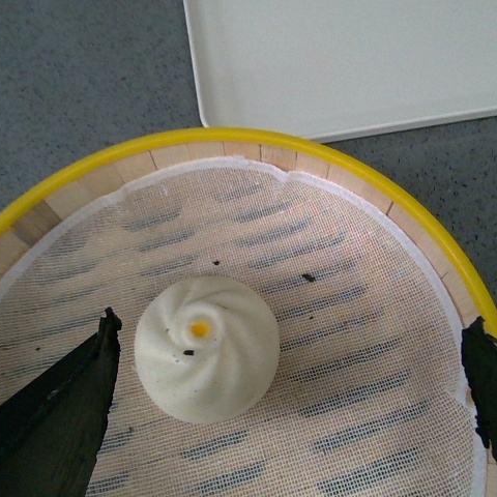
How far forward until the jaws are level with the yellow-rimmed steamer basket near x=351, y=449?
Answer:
22mm.
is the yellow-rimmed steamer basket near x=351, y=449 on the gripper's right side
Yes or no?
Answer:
Yes.
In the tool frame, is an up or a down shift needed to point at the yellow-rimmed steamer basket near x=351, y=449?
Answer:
Down.
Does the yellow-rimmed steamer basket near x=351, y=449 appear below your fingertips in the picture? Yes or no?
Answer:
Yes.
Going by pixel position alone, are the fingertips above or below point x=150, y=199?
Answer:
Below.
